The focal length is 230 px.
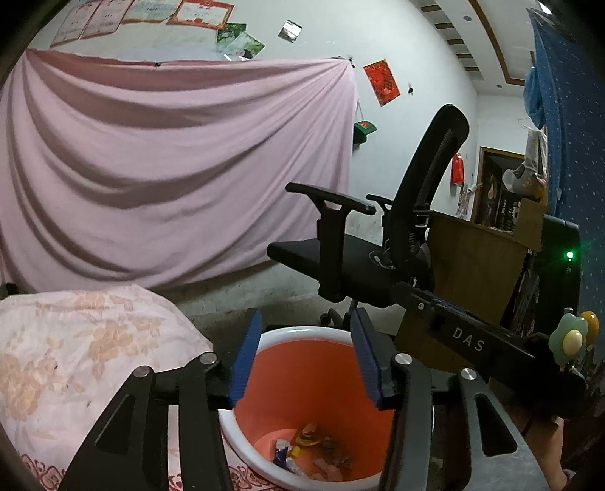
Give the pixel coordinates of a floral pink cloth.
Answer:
(76, 351)

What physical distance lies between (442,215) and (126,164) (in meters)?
1.20

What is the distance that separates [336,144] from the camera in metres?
1.16

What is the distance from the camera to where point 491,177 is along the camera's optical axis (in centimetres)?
282.7

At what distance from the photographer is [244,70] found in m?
0.77

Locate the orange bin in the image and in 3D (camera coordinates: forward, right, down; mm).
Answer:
(303,363), at (360, -1, 182)

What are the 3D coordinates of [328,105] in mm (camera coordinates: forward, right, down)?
(1043, 128, -794)

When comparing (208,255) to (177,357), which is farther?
(208,255)

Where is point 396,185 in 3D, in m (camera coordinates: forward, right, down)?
(1.633, 0.712, -0.533)

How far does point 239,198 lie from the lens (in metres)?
0.96

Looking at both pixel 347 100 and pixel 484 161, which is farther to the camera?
pixel 484 161

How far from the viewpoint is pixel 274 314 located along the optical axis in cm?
124.7

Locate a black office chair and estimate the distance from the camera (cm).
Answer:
(363,267), 65.5 cm

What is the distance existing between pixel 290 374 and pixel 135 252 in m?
0.77

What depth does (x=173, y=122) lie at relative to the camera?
2.311 ft

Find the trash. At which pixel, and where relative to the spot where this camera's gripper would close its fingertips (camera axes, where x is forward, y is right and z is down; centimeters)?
(316, 451), offset (22.5, 2.6, 37.9)

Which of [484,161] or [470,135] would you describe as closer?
[470,135]

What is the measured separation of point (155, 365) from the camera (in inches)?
7.21

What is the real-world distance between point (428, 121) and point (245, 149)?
1.85 meters

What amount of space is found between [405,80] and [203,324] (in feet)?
7.50

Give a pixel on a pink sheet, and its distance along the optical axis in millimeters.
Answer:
[170,170], 747 millimeters

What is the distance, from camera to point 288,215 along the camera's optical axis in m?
1.12
